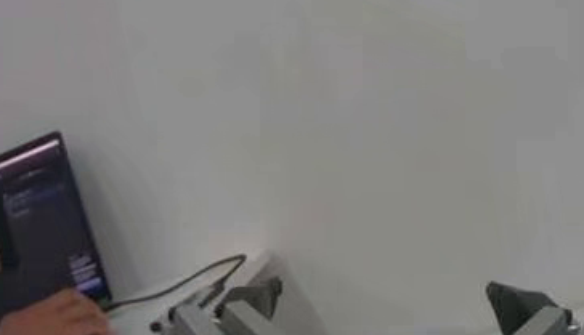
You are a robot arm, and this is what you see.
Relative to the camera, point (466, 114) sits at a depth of 62.1 centimeters.
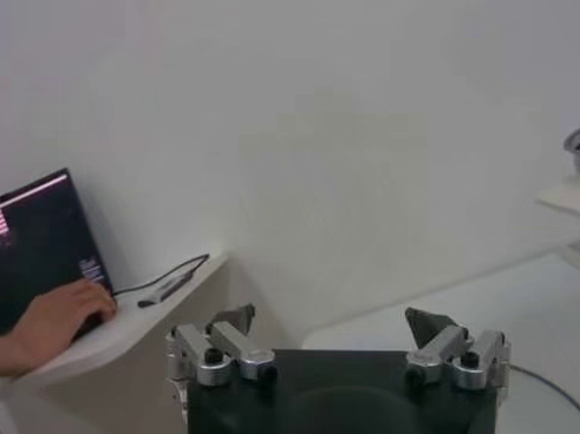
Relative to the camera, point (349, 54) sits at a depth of 61.5 centimeters.
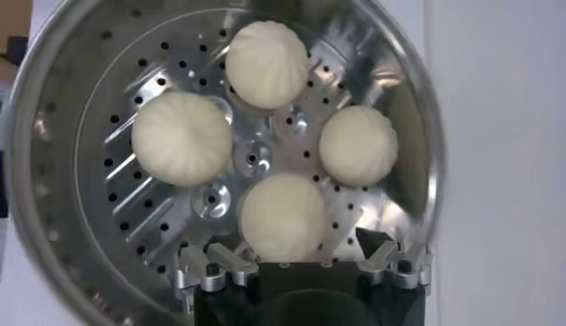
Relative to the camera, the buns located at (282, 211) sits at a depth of 21.9 centimeters.
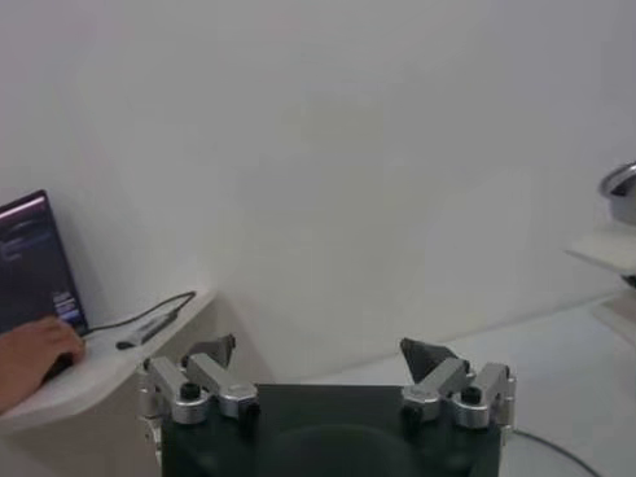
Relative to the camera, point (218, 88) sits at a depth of 64.7 centimeters.
